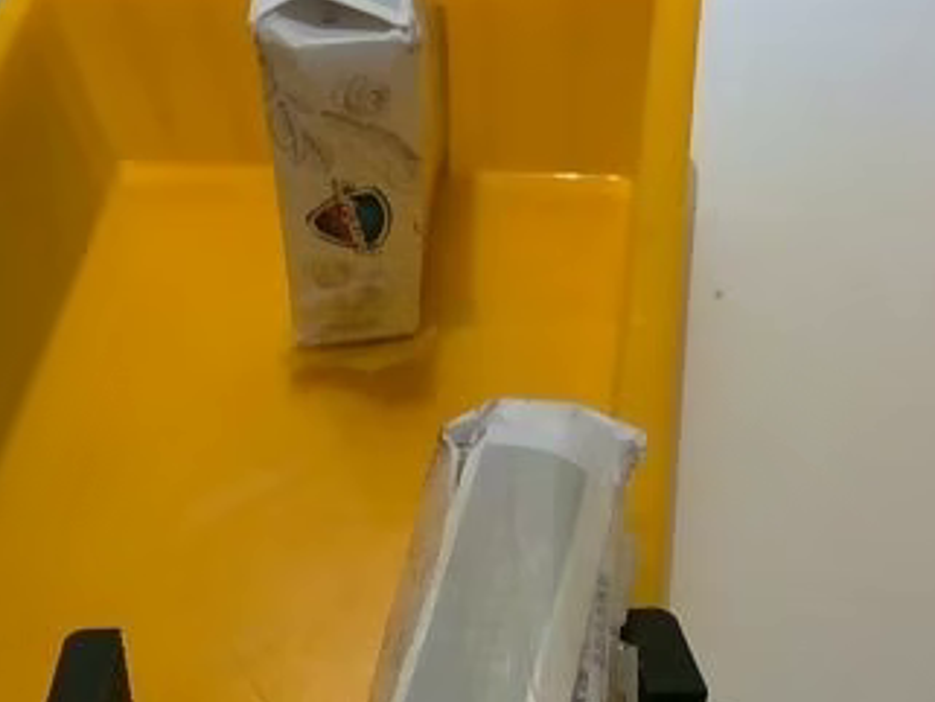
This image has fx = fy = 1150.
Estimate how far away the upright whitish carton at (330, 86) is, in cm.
25.1
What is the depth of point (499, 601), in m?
0.147
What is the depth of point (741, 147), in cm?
33.3
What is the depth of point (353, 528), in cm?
28.4
